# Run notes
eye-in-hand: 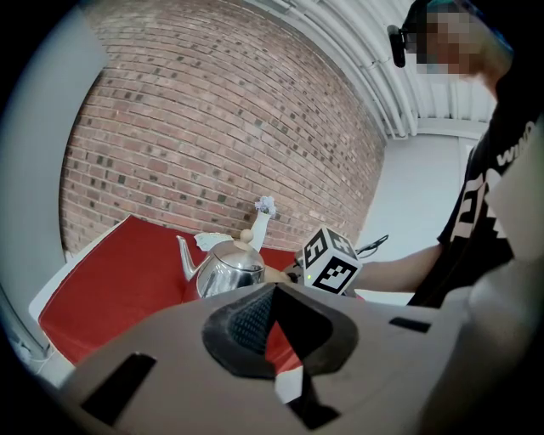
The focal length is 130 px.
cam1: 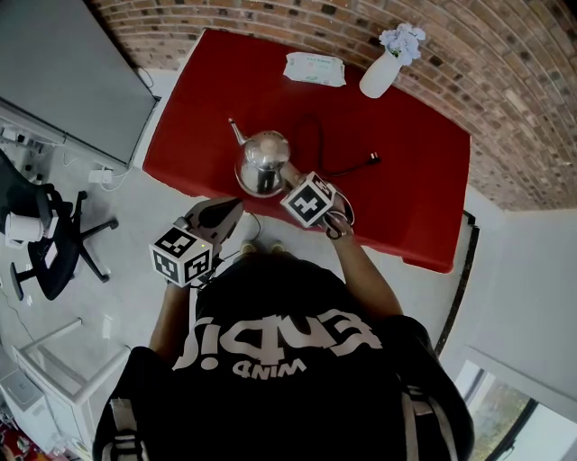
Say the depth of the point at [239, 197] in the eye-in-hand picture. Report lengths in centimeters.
70.6 cm
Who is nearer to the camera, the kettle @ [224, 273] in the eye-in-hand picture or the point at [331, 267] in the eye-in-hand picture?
the point at [331, 267] in the eye-in-hand picture
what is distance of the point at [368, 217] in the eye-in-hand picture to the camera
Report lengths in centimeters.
149.2 cm
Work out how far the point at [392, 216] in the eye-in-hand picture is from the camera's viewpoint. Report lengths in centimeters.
125.7 cm
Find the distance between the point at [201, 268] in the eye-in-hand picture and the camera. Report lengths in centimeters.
19.4 cm
